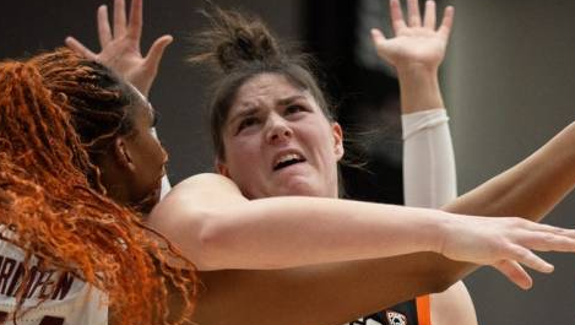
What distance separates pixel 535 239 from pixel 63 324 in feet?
3.96

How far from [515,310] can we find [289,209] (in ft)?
76.3

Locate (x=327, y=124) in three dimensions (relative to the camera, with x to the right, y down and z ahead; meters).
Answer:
(0.09, -0.09, 6.86)

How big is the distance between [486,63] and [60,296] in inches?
896

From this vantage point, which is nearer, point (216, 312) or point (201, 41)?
point (216, 312)

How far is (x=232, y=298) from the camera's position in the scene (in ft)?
17.6

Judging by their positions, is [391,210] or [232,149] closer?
[391,210]

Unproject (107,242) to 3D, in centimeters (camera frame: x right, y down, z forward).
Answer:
(-31, 14, 507)

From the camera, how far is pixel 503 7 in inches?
1118

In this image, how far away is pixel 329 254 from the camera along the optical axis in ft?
16.3

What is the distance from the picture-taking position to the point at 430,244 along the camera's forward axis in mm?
4925

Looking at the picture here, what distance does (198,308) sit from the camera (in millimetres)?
5352

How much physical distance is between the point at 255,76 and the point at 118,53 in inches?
34.0

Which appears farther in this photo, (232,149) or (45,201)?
(232,149)

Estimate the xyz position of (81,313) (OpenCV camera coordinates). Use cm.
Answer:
(-39, 29, 561)

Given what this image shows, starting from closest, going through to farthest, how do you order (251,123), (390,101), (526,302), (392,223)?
(392,223) → (251,123) → (390,101) → (526,302)

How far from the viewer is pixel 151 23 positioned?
81.2ft

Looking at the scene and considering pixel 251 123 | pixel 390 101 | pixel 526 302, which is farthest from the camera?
pixel 526 302

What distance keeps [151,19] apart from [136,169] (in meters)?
19.5

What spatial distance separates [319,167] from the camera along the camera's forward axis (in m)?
6.63

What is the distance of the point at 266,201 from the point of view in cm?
507

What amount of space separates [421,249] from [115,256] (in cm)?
53

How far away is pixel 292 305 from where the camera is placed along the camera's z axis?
211 inches
